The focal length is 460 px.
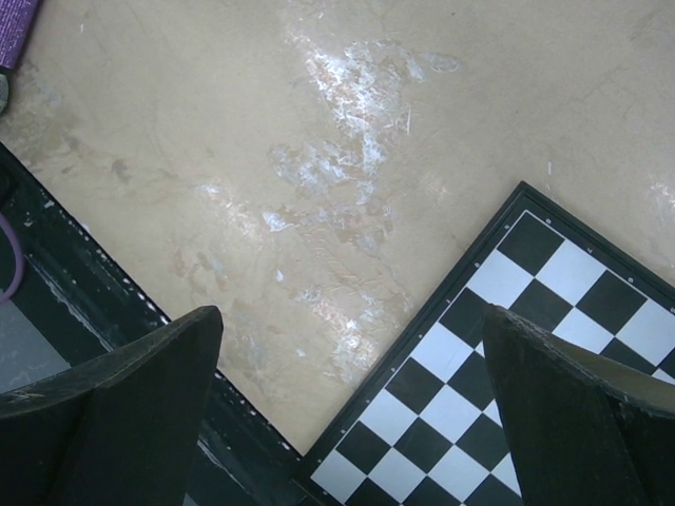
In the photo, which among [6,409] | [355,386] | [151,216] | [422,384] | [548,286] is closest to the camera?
[6,409]

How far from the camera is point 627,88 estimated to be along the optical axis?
12.84 inches

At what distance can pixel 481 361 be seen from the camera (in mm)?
349

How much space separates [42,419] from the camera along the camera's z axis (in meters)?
0.07

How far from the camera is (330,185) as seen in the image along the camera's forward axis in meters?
0.39

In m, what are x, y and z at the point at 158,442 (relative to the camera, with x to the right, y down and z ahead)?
(-0.040, 0.042, 0.102)

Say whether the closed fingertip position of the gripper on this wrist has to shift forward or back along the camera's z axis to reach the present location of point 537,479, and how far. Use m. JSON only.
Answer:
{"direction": "back", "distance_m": 0.046}

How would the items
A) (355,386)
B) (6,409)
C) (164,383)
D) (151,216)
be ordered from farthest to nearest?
(151,216), (355,386), (164,383), (6,409)

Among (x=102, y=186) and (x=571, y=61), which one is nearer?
(x=571, y=61)

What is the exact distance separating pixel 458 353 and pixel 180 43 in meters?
0.36

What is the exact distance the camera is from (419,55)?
0.36 metres

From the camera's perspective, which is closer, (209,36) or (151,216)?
(209,36)

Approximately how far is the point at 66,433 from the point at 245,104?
36.6 centimetres

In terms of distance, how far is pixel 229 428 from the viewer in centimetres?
42.8

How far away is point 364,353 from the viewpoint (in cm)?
39.3

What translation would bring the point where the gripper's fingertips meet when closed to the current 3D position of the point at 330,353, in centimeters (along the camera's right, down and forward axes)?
(-0.9, 6.0, 25.3)

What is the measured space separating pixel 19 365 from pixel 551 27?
580 millimetres

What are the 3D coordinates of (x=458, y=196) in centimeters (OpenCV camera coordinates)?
(9.6, -4.5, 36.2)

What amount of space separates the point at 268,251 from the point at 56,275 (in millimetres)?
225

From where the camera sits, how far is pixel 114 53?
426 millimetres

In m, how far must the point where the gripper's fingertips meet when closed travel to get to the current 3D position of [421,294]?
0.24

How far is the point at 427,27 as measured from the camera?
357 millimetres

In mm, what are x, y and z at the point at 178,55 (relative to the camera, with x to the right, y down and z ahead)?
(-140, -175, 411)

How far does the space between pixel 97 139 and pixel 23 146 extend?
8.6 cm

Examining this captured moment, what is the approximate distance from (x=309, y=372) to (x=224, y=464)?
0.13 meters

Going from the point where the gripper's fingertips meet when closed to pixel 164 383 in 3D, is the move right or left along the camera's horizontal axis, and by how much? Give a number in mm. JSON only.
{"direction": "left", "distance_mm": 43}

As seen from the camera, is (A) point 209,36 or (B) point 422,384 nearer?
(B) point 422,384
